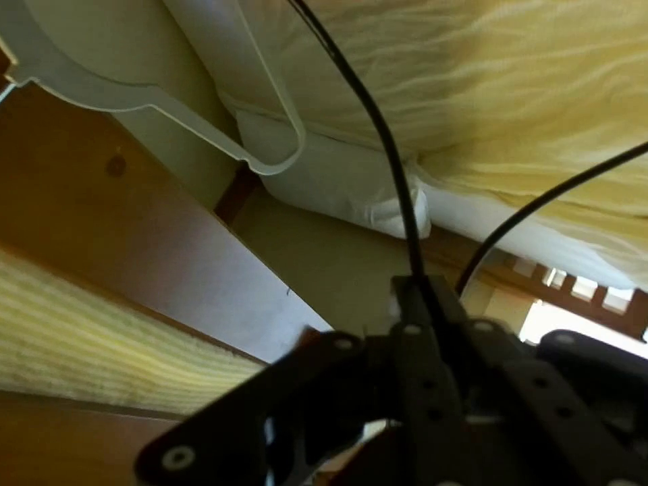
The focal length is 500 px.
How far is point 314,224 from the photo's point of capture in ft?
6.26

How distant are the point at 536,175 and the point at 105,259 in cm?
101.7

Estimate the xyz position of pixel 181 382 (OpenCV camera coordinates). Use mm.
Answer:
(-141, 138, 492)

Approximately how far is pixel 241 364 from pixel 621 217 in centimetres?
95.1

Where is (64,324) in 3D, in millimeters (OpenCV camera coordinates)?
(-174, 55, 335)

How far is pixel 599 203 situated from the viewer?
109.0cm

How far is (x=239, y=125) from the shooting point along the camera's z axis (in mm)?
1654

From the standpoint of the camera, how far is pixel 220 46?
4.436ft

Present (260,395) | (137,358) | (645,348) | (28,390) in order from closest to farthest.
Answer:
(260,395)
(28,390)
(137,358)
(645,348)

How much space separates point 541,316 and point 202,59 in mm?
1375

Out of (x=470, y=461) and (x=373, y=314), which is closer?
(x=470, y=461)

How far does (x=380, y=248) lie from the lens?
6.029ft

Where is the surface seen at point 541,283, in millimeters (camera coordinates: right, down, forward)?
(741, 137, 1675)

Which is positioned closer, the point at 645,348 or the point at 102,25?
the point at 102,25

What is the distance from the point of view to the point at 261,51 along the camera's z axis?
1267 millimetres

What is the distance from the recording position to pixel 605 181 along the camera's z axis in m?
1.06

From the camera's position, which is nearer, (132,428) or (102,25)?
(132,428)

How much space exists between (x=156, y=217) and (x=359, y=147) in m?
1.18

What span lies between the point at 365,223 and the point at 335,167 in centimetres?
26.9

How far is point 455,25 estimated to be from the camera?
0.91 meters

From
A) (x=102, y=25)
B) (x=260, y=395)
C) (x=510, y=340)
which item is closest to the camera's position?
(x=260, y=395)

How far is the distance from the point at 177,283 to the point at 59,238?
0.12m

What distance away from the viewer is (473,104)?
1.09m
